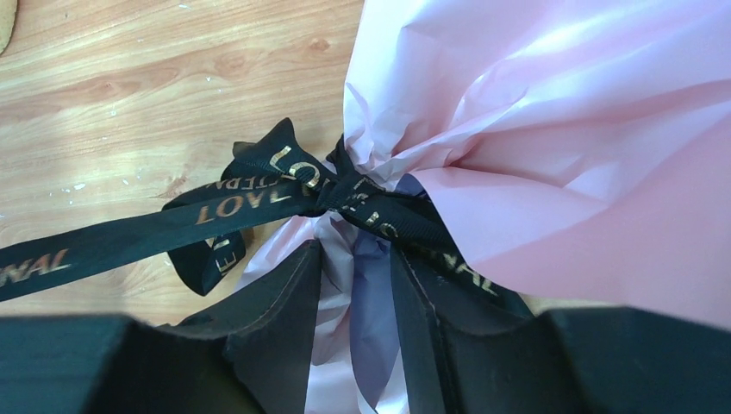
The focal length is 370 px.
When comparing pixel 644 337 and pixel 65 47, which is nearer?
pixel 644 337

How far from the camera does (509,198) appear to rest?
10.9 cm

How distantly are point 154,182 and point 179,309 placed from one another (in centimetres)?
7.4

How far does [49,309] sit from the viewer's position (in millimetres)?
248

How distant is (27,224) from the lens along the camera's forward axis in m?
0.245

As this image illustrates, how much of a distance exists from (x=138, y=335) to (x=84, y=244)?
115 mm

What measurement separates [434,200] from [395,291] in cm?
3.6

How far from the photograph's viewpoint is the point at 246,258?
7.63 inches

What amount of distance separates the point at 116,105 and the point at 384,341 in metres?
0.199

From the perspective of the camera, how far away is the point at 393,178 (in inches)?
5.00

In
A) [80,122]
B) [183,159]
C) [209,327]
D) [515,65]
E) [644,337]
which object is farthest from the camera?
[80,122]

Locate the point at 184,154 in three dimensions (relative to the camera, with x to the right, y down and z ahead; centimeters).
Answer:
(-9.7, -2.7, 20.0)

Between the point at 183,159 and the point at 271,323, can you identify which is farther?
the point at 183,159

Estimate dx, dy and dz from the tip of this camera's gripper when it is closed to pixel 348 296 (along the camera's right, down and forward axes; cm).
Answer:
(0.1, 1.7, -0.8)

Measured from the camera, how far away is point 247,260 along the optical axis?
7.63 inches

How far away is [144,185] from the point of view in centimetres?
21.1

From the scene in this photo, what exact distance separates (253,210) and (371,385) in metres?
0.075

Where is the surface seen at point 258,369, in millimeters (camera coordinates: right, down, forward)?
(-19, 29, 66)

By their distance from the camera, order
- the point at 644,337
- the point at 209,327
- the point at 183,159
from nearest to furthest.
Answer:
the point at 644,337 < the point at 209,327 < the point at 183,159

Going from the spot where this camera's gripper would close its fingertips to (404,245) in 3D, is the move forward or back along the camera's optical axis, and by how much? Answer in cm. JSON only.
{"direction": "back", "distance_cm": 2.5}

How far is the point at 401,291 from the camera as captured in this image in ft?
0.390

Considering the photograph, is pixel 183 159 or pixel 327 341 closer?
pixel 327 341

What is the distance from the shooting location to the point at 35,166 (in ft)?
0.775

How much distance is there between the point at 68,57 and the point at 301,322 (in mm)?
227

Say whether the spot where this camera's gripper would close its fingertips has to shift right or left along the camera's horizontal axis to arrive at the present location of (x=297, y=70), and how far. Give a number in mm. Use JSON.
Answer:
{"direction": "left", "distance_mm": 24}

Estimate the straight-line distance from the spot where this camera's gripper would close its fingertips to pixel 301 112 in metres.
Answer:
0.072

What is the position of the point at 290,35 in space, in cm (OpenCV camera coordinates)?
(-3.4, -8.0, 17.4)
